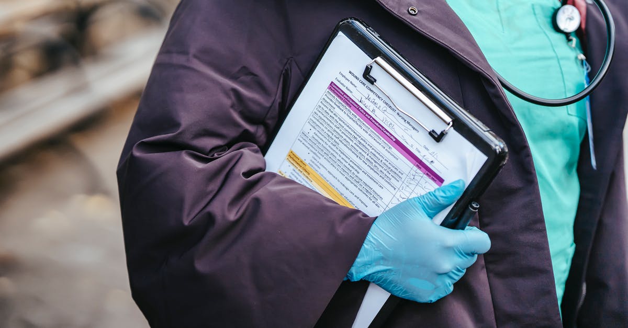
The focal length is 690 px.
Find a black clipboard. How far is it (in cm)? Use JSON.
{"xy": [436, 105], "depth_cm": 78.0}
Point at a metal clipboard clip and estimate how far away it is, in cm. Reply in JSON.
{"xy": [413, 92], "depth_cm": 78.8}
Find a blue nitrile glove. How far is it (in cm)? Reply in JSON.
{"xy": [418, 248], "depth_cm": 82.2}
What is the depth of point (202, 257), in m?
0.811
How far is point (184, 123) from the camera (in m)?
0.813
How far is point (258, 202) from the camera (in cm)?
82.1
